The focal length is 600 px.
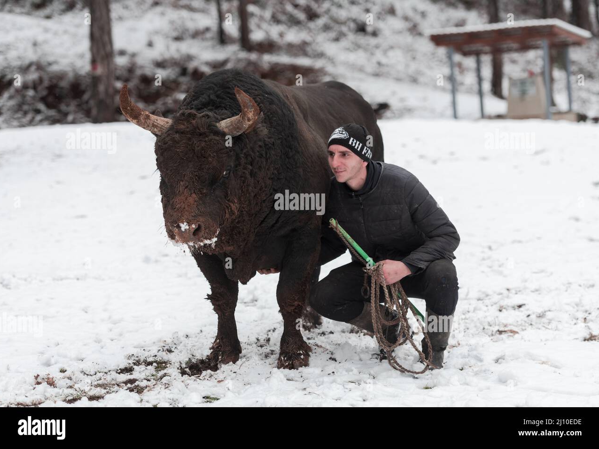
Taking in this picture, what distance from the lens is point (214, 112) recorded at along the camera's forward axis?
13.2 ft

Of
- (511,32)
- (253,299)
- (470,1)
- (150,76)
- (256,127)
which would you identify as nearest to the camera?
(256,127)

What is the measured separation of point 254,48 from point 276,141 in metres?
18.2

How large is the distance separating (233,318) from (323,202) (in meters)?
1.12

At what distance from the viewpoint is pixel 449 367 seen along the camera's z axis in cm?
413

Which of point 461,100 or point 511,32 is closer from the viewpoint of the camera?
point 511,32

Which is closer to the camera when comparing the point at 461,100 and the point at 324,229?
the point at 324,229

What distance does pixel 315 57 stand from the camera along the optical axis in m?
22.3

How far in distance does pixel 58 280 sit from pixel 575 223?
252 inches

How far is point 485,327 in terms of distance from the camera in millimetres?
4953

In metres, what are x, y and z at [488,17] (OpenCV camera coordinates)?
(8.04, -8.83, 25.72)

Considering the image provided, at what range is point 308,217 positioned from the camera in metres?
4.36

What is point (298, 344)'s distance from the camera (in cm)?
445

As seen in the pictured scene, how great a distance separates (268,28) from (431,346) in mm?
20791

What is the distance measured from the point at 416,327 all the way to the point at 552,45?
16.0 meters

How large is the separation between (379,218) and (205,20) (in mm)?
20525

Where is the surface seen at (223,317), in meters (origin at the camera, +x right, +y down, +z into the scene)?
(-0.57, 0.70, 4.57)

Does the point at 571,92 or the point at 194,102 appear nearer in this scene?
the point at 194,102

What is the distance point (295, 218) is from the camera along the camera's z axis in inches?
169

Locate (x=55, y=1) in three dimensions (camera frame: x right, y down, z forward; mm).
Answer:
(-8945, -8195, 22175)

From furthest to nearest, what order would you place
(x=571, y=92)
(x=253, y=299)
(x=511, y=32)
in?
(x=571, y=92)
(x=511, y=32)
(x=253, y=299)

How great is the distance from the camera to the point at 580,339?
4.43 m

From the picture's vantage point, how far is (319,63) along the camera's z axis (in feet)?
71.0
